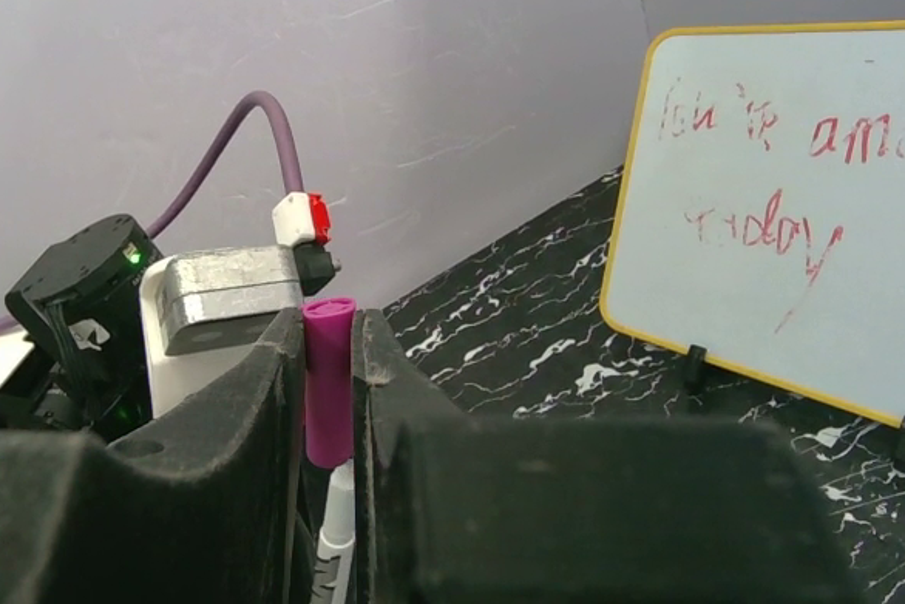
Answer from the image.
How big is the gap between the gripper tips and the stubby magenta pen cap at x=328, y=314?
approx. 10 millimetres
